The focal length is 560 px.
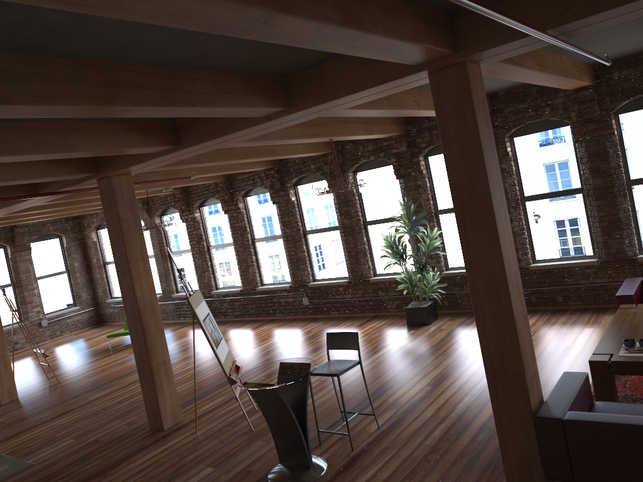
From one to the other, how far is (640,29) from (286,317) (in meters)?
8.27

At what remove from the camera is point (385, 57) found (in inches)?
135

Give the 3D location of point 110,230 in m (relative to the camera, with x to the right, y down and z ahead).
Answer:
(-2.52, 0.18, 6.64)

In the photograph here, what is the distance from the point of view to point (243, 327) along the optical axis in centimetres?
1164

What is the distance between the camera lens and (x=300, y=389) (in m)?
4.96

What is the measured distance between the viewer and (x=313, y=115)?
4928 mm

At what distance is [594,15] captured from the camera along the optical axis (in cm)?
324

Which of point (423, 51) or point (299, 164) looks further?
point (299, 164)

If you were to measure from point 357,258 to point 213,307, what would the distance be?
434 cm

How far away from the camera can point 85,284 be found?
15779mm

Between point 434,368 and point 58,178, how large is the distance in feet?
16.2

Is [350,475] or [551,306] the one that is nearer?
[350,475]

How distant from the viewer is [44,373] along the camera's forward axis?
11074mm

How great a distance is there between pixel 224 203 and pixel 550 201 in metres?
6.73

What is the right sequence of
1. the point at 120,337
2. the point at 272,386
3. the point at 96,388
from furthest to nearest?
the point at 120,337 → the point at 96,388 → the point at 272,386

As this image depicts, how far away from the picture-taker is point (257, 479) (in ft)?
16.2

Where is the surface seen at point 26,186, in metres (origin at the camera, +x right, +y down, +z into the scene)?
(-3.80, -0.37, 7.16)

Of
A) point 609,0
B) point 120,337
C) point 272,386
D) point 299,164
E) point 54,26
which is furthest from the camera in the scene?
point 120,337

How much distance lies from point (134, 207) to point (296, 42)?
4.56 metres

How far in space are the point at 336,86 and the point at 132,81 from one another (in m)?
1.59

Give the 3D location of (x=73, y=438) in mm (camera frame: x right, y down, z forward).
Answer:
(-3103, 2796, 6969)

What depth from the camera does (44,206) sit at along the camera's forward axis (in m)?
10.3

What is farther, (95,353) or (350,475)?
(95,353)
